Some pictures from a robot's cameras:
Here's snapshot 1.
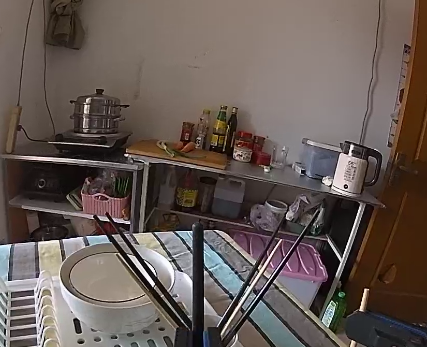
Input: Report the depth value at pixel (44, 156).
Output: Approx. 1.34 m.
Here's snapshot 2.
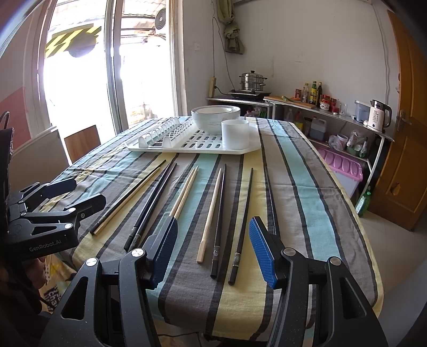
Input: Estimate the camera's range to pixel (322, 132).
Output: Approx. 1.28 m.
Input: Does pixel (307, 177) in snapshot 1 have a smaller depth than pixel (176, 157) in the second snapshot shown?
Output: No.
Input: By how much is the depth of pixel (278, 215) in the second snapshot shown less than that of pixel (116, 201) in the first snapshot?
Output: 1.17 m.
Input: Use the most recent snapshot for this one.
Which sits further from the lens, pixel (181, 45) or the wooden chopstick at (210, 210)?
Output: Pixel (181, 45).
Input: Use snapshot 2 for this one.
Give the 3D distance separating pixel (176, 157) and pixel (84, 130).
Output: Approx. 1.08 m.
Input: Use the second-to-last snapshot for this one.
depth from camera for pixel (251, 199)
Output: Approx. 1.81 m.
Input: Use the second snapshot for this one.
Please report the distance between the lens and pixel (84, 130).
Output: Approx. 0.92 m.
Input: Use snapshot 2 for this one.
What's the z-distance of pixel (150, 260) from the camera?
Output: Approx. 0.07 m.
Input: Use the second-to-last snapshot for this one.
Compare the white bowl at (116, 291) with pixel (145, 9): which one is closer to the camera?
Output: The white bowl at (116, 291).
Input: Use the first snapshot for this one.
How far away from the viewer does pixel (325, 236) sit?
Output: Approx. 1.71 m.
